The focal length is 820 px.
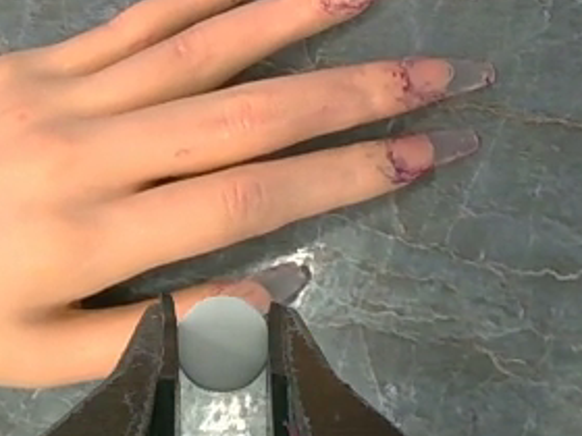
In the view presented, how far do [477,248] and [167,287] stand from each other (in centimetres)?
8.1

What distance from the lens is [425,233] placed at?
0.20m

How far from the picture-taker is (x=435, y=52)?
8.14 inches

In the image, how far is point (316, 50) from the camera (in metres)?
0.21

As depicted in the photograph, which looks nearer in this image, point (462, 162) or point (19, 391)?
point (462, 162)

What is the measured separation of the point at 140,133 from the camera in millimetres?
191

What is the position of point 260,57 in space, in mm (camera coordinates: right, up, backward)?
(-8, 41, -206)

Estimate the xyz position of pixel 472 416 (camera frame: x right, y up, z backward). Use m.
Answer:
(0.042, -0.046, -0.193)

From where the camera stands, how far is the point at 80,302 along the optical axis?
0.22 meters

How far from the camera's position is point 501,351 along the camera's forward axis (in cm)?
19.3

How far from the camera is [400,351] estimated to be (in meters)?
0.20

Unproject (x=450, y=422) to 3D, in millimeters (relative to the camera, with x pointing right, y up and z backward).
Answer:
(37, -48, -194)

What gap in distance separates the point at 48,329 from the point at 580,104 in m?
0.14

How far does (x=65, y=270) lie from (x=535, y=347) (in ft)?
0.36

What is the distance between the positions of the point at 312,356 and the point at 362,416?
23 millimetres

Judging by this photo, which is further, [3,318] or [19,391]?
[19,391]

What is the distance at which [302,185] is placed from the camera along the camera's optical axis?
19.1 cm

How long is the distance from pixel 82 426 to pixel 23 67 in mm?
138

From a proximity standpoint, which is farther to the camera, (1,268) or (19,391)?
(19,391)

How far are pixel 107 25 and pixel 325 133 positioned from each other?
0.208ft

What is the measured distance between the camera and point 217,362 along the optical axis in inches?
5.11
